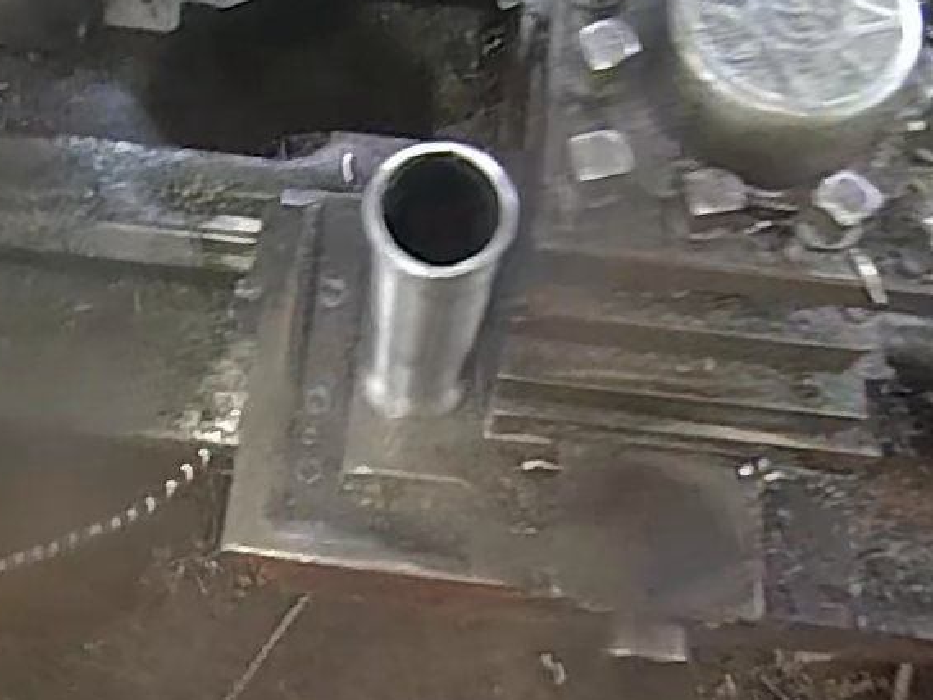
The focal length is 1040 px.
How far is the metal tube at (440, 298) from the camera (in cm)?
44.4
